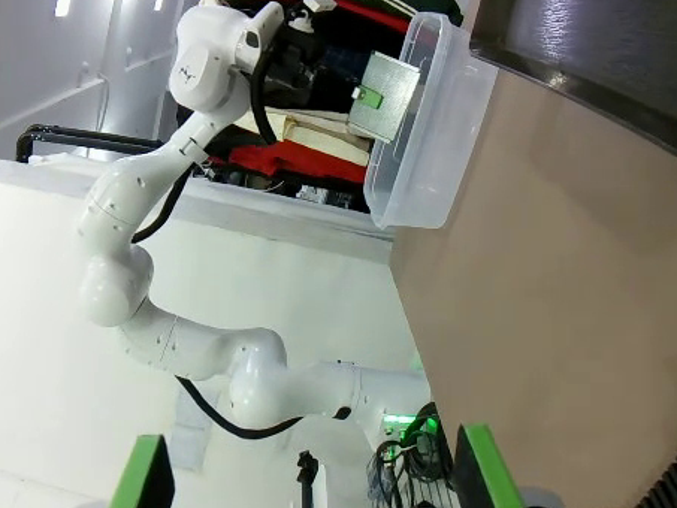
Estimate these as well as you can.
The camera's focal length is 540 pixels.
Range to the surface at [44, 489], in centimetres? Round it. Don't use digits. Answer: Two hundred seventy-one centimetres.
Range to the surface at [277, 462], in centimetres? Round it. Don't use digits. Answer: Two hundred sixty-five centimetres.
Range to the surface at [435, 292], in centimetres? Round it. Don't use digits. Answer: Eighty-one centimetres.
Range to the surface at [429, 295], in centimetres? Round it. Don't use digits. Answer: Eighty-three centimetres.
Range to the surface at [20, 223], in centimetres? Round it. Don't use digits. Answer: One hundred ninety-eight centimetres.
